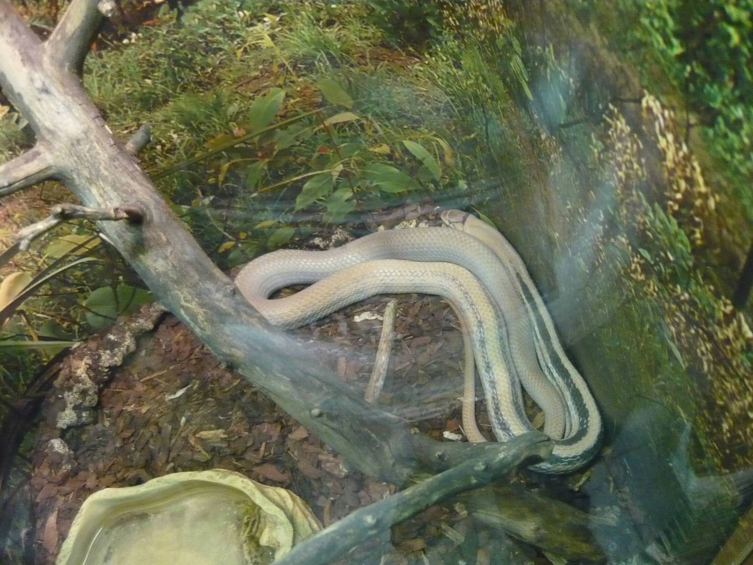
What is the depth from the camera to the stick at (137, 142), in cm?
87.0
